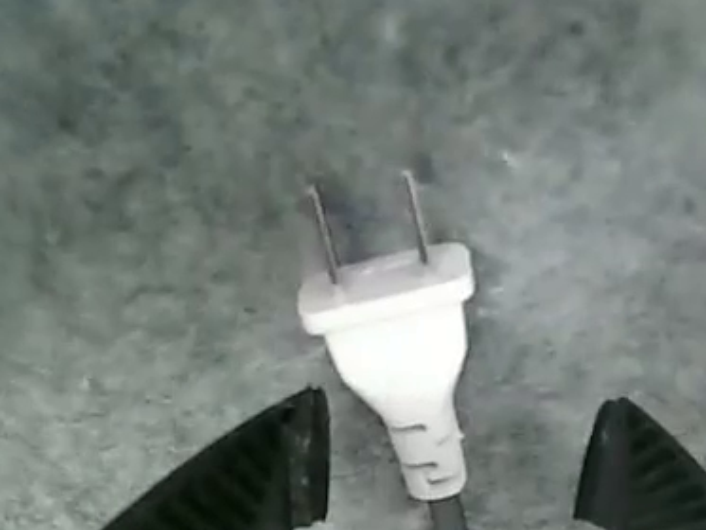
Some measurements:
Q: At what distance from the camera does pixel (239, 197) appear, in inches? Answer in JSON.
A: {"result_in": 5.0}
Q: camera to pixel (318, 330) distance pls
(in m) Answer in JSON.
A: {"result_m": 0.126}
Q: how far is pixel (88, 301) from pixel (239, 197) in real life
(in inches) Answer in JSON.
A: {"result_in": 1.2}
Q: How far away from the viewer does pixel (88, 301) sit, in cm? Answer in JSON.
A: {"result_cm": 13.5}
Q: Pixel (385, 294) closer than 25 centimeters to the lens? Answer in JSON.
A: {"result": true}
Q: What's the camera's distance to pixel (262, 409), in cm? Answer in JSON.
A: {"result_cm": 14.1}
